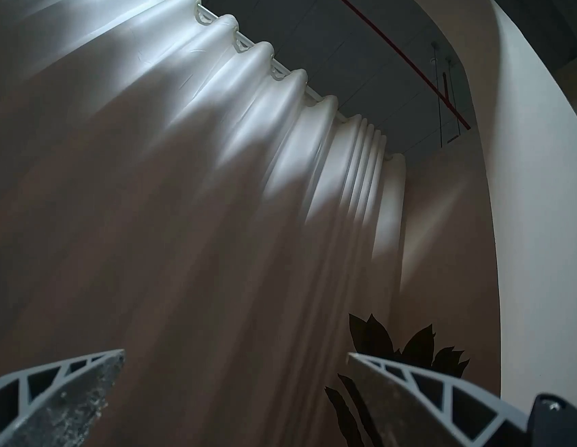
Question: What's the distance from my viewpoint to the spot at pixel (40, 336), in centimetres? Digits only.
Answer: 63.5

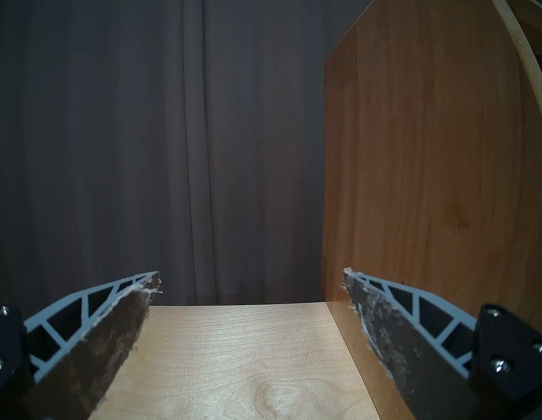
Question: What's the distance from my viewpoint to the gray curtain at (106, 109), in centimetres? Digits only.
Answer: 83.1

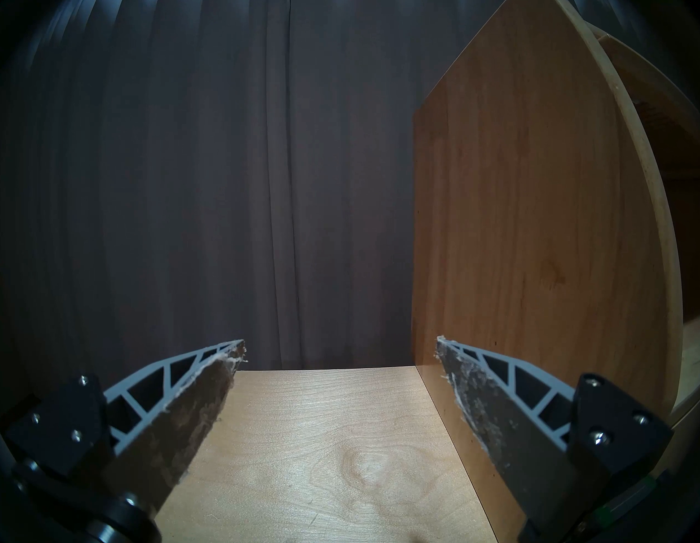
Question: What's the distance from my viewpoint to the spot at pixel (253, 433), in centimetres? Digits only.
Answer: 29.0

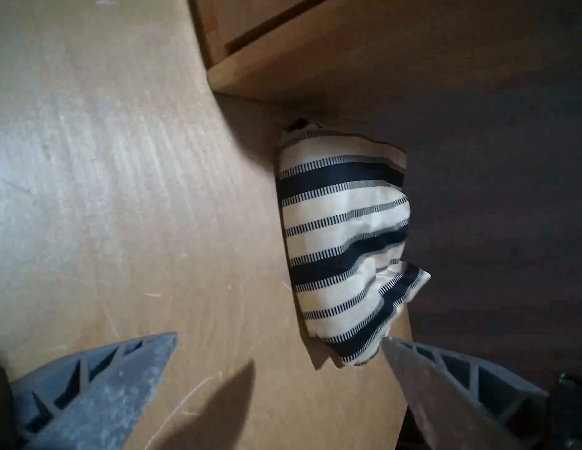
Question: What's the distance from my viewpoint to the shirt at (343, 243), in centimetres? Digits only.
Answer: 21.2

